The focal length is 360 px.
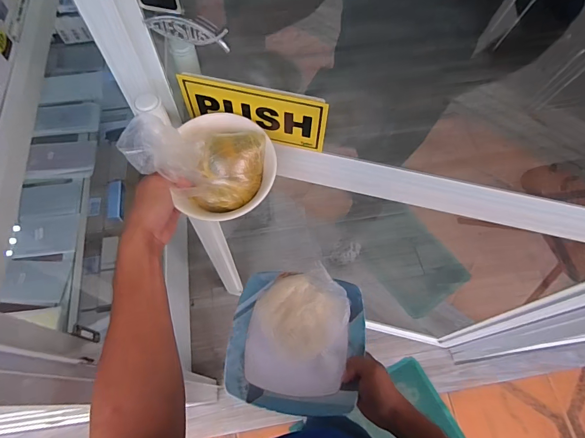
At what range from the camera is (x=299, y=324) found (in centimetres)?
54.7

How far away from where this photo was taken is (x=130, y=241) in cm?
42.6

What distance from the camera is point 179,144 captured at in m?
0.459

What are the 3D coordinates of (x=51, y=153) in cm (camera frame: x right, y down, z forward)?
(-53.3, -14.5, 80.0)

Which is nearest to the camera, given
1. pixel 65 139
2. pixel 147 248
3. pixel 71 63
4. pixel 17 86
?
pixel 147 248

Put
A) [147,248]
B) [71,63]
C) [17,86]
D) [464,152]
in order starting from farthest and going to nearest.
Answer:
[464,152] > [71,63] > [17,86] > [147,248]

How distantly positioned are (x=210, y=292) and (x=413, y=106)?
147.1 centimetres

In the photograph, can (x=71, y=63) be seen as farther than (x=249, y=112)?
Yes

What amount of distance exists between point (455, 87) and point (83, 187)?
6.106ft

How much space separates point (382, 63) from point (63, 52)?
1590 millimetres

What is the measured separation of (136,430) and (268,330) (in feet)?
0.803

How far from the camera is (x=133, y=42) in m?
0.427

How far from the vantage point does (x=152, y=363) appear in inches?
14.91

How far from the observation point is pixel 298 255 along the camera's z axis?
1.590 meters

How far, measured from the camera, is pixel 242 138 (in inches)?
19.36

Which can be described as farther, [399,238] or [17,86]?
[399,238]

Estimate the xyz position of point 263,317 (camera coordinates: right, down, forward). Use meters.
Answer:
(-0.045, 0.154, 0.564)

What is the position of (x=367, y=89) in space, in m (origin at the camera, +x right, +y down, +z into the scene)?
(0.433, -0.744, 2.073)

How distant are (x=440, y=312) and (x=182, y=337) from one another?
1.007 meters

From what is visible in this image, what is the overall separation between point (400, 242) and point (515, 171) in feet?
2.097

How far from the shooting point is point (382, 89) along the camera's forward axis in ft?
6.699

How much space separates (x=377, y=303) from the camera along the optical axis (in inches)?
58.47

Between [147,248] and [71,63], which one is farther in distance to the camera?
[71,63]
